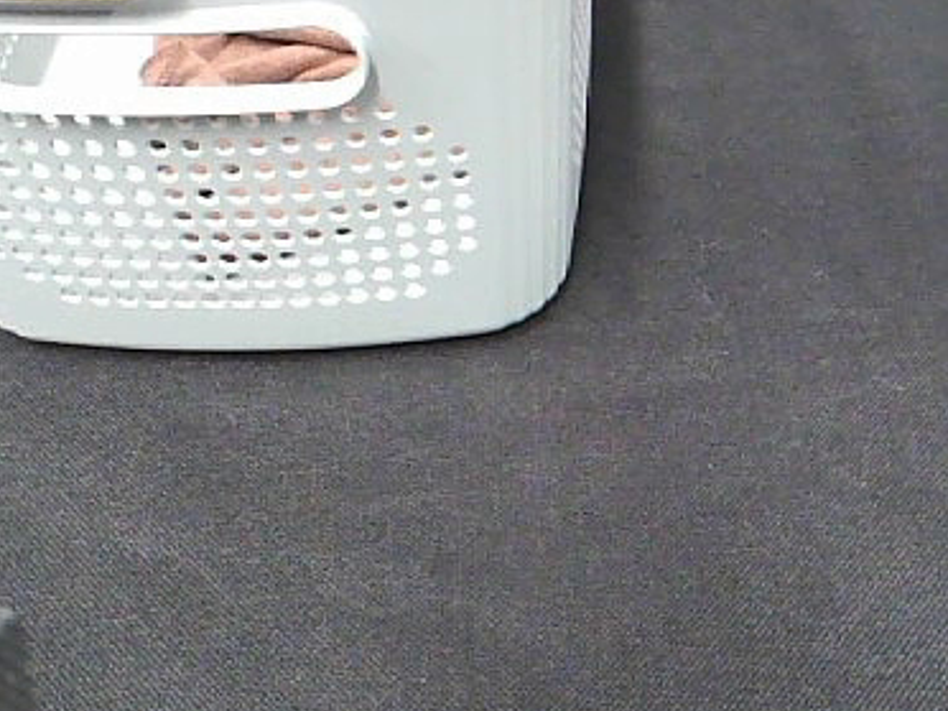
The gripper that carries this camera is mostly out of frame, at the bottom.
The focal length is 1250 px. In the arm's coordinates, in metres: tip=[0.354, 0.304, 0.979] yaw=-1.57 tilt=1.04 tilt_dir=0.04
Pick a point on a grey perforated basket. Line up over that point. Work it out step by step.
Grey perforated basket: at (266, 192)
Going straight down, the gripper lands: below the picture
Offset right in the picture ≈ -0.088 m
Offset up in the picture ≈ 0.223 m
Picture right, in the arm's axes = (cos(yaw), sin(yaw)) = (cos(-1.57), sin(-1.57)) = (0.001, -1.000)
Picture up, in the arm's axes = (-sin(yaw), cos(yaw)) = (1.000, 0.001)
Move = offset right * picture right + offset up * picture up = -0.088 * (0.001, -1.000) + 0.223 * (1.000, 0.001) = (0.223, 0.088) m
New position = tip + move = (0.354, 0.304) + (0.223, 0.088) = (0.577, 0.392) m
Distance to move = sqrt(0.223^2 + 0.088^2) = 0.240 m
Already lined up (within 0.02 m)? 0.240 >= 0.02, so no
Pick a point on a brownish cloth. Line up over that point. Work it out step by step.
Brownish cloth: at (256, 59)
Going straight down, the gripper lands: below the picture
Offset right in the picture ≈ -0.097 m
Offset up in the picture ≈ 0.279 m
Picture right, in the arm's axes = (cos(yaw), sin(yaw)) = (cos(-1.57), sin(-1.57)) = (0.001, -1.000)
Picture up, in the arm's axes = (-sin(yaw), cos(yaw)) = (1.000, 0.001)
Move = offset right * picture right + offset up * picture up = -0.097 * (0.001, -1.000) + 0.279 * (1.000, 0.001) = (0.279, 0.097) m
New position = tip + move = (0.354, 0.304) + (0.279, 0.097) = (0.633, 0.401) m
Distance to move = sqrt(0.279^2 + 0.097^2) = 0.295 m
Already lined up (within 0.02 m)? 0.295 >= 0.02, so no
